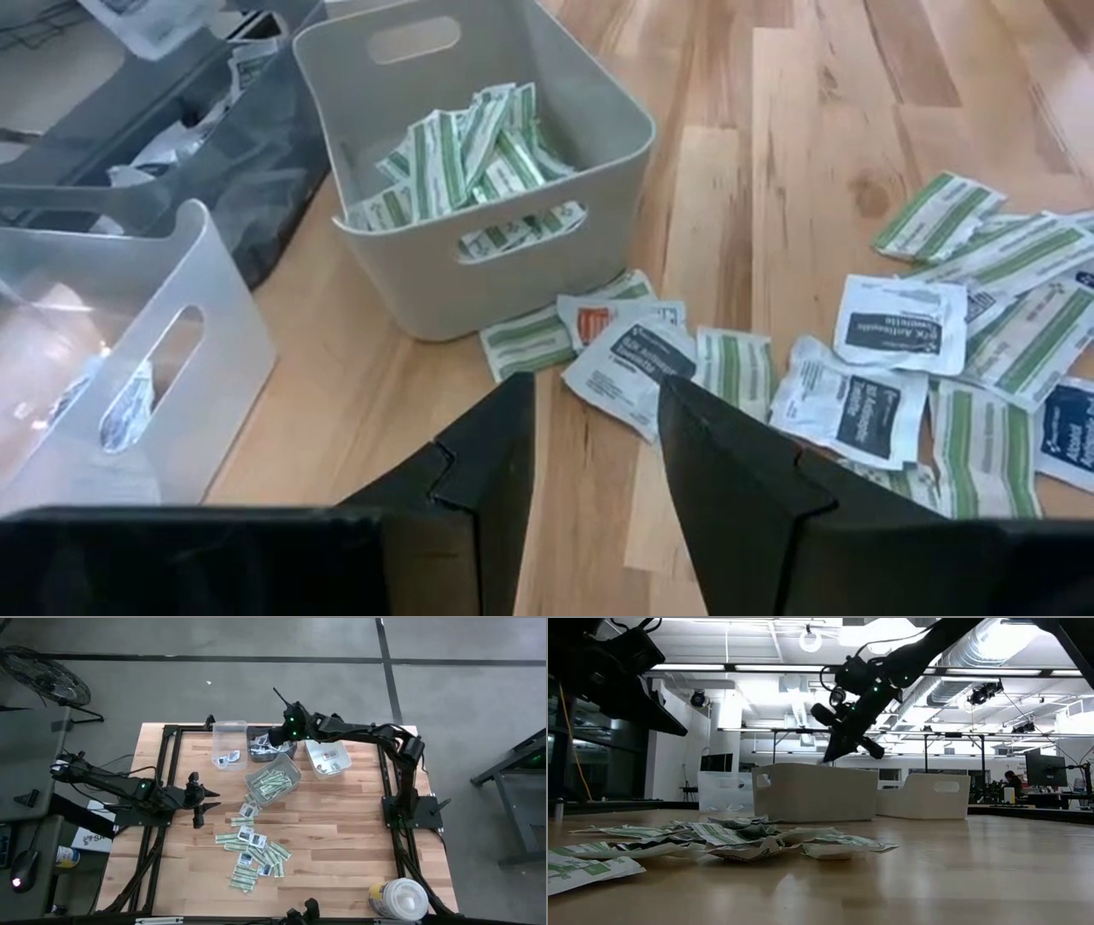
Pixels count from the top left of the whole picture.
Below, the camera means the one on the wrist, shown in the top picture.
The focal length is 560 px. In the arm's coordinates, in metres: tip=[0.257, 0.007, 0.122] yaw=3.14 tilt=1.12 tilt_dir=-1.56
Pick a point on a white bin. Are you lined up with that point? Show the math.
White bin: at (479, 154)
Going straight down, the gripper lands at: (594, 600)
Gap right in the picture ≈ -0.050 m
Gap up in the picture ≈ 0.205 m
Picture right, in the arm's axes = (cos(yaw), sin(yaw)) = (cos(3.14), sin(3.14)) = (-1.000, 0.002)
Picture up, in the arm's axes = (-sin(yaw), cos(yaw)) = (-0.002, -1.000)
Move = gap right * picture right + gap up * picture up = -0.050 * (-1.000, 0.002) + 0.205 * (-0.002, -1.000) = (0.050, -0.205) m
New position = tip + move = (0.257, 0.007) + (0.050, -0.205) = (0.307, -0.198) m
Distance to move = sqrt(0.050^2 + (-0.205)^2) = 0.211 m
Lined up (within 0.02 m)? 0.211 >= 0.02, so no
